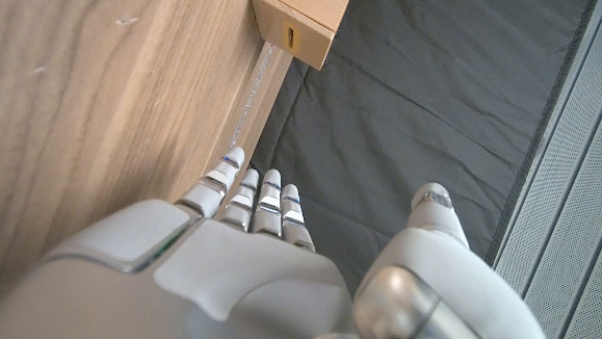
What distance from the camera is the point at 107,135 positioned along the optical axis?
12.4cm

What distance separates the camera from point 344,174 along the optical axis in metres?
0.68

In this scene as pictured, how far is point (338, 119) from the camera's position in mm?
679

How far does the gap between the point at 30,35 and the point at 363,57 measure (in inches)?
28.45

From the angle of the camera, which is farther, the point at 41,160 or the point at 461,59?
the point at 461,59

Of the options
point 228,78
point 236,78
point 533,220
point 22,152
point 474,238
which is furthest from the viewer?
point 533,220

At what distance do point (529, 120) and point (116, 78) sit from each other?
3.478 feet

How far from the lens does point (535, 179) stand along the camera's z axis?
1.34 m

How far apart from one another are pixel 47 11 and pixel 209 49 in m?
0.12

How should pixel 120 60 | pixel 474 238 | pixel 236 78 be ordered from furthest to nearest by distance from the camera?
pixel 474 238, pixel 236 78, pixel 120 60

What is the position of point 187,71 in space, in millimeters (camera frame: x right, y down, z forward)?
(-85, -68, 174)

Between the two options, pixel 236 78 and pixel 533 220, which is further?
pixel 533 220

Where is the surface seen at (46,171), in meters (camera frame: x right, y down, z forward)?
(-0.112, 0.001, 0.099)

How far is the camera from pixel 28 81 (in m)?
0.08

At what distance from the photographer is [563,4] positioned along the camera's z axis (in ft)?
2.58

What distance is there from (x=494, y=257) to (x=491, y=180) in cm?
22.6

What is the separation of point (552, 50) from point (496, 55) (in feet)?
0.66

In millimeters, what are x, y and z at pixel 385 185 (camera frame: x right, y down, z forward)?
(251, 45, 694)

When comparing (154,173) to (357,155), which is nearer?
(154,173)

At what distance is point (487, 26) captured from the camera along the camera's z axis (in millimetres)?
754

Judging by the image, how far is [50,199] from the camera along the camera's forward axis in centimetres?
10.5

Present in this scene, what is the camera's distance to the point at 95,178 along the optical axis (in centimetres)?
12.7

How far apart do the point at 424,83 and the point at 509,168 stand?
0.38 meters
